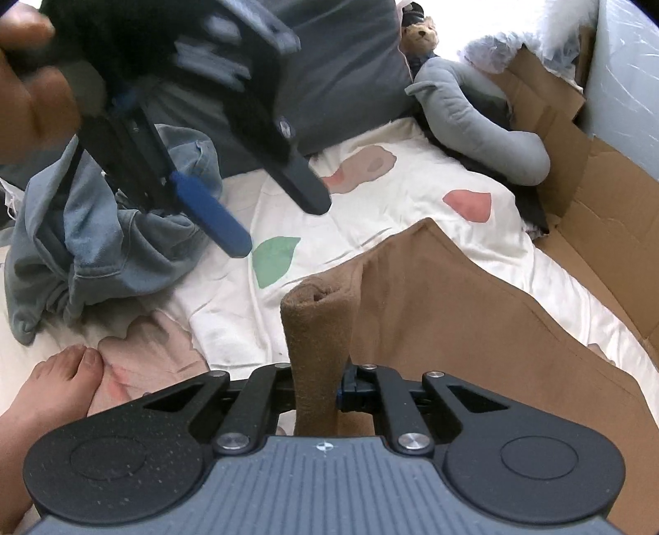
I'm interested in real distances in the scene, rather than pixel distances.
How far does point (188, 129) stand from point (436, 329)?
16.22 inches

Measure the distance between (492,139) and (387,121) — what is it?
18.3cm

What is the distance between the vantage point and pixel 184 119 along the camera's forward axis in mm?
404

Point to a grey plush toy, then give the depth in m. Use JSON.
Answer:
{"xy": [474, 118], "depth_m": 0.408}

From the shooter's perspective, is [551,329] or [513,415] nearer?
[513,415]

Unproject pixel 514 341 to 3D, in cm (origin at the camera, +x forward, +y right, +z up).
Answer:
(28.2, 19.8, -7.6)

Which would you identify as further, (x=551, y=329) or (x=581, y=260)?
(x=581, y=260)

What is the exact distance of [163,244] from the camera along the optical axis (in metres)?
0.305

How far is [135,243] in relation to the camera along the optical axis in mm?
274

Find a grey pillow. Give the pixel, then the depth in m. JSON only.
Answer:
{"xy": [337, 69], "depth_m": 0.431}

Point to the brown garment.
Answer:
[317, 329]

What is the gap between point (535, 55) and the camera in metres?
0.368

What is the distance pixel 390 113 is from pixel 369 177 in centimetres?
14.4

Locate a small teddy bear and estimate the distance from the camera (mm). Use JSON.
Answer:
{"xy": [421, 32], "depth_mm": 459}

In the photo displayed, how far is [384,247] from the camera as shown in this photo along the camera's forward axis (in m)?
0.337

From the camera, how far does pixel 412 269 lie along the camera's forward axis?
328 mm

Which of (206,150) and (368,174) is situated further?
(368,174)

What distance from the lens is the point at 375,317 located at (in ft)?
0.944

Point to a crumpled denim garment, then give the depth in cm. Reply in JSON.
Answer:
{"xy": [102, 247], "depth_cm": 23.3}

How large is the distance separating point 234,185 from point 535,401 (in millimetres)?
492

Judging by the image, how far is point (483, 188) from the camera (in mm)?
406

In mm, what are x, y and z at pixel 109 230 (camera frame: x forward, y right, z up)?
(241, -210, 38)
